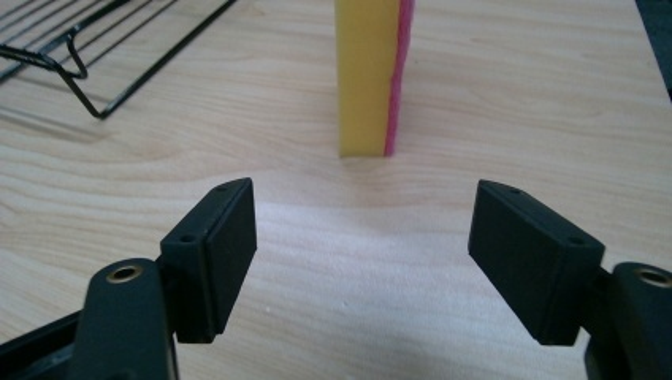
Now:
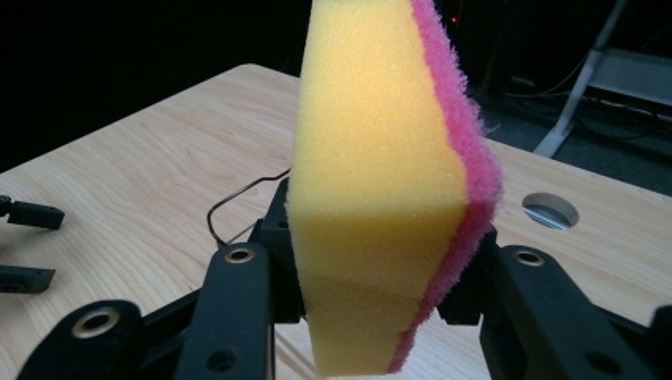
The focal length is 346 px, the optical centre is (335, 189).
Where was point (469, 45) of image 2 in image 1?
out of view
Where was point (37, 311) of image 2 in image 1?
out of view
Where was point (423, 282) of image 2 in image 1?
on the gripper
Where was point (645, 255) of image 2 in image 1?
out of view
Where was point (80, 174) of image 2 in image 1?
out of view
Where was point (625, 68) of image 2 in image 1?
out of view
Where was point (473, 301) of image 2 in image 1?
on the gripper
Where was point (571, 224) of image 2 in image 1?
out of view
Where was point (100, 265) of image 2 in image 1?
out of view
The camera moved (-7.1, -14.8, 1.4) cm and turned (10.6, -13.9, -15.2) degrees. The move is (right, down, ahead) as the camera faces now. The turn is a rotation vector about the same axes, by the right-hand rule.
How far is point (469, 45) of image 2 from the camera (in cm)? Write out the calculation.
Match in image 1: out of view, so can't triangulate
Depth by eye ≈ 165.7 cm
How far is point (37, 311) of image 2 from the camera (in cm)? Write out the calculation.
Match in image 1: out of view, so can't triangulate
Depth by eye ≈ 28.4 cm
